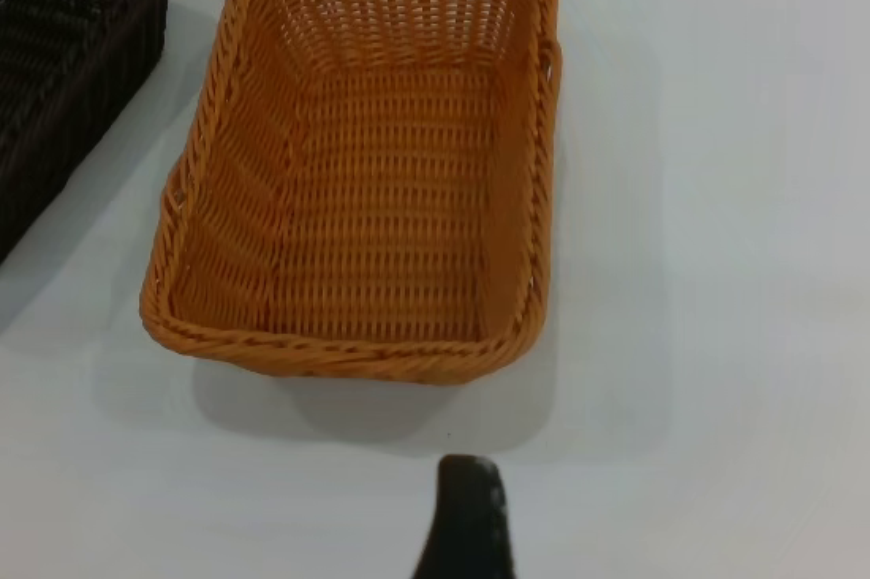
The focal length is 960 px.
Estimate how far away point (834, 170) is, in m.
0.56
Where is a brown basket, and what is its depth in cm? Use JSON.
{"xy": [355, 219], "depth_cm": 57.2}
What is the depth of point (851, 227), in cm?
53.8
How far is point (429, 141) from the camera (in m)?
0.60
